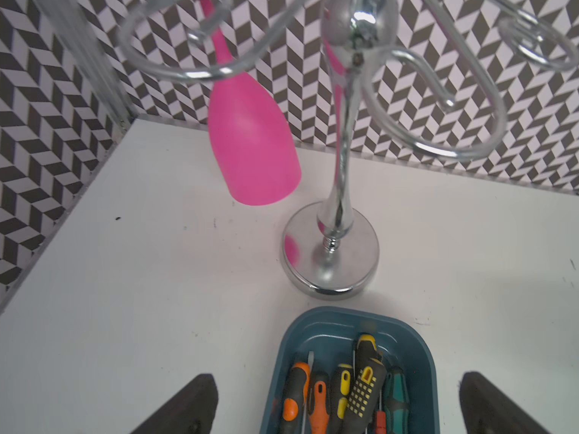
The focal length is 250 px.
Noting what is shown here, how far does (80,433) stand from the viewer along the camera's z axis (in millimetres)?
284

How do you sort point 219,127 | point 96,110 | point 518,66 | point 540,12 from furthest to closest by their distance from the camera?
point 96,110 → point 518,66 → point 540,12 → point 219,127

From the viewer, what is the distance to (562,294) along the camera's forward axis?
1.131 ft

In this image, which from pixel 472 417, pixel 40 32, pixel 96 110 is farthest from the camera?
pixel 96 110

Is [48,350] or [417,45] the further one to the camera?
[417,45]

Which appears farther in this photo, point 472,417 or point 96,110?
point 96,110

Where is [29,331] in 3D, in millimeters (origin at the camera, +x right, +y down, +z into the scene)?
(-304, 129, 342)

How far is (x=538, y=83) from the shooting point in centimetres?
35.7

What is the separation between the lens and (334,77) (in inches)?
7.15

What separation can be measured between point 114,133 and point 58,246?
0.806 feet

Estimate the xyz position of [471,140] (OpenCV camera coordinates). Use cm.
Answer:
(34.2, -13.5, 44.3)

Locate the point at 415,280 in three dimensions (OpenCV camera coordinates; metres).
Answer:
(0.194, 0.091, 0.362)

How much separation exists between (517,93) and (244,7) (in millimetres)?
431

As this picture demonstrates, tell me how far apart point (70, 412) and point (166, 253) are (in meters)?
0.183

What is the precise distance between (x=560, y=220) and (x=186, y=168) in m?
0.707

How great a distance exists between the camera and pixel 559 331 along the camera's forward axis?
314mm

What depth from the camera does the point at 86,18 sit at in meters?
0.450

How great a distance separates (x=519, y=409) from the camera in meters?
0.063

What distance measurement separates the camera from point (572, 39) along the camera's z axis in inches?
12.28

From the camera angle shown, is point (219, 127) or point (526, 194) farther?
point (526, 194)

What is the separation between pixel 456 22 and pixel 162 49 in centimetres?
43.9

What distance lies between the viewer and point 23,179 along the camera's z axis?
1.368 feet

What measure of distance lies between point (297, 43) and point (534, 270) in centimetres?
50.5
